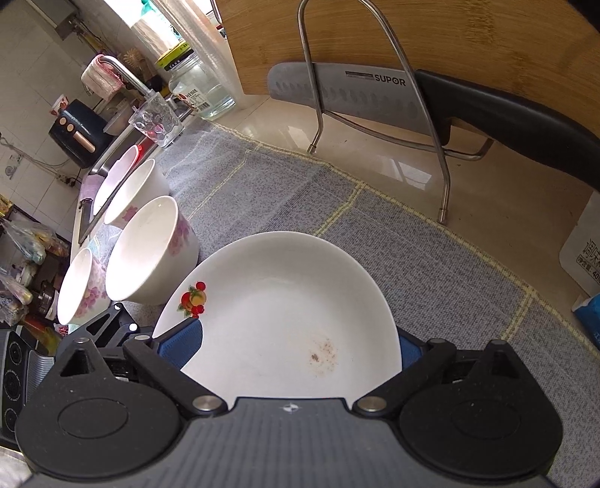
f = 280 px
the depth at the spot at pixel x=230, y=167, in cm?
Depth: 31.2 centimeters.
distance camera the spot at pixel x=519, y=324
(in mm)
Roughly 111 millimeters from the viewpoint.
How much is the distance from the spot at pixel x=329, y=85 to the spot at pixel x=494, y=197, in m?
Just about 0.144 meters.
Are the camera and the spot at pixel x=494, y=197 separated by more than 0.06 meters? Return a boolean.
True
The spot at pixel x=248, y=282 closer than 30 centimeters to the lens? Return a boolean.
True
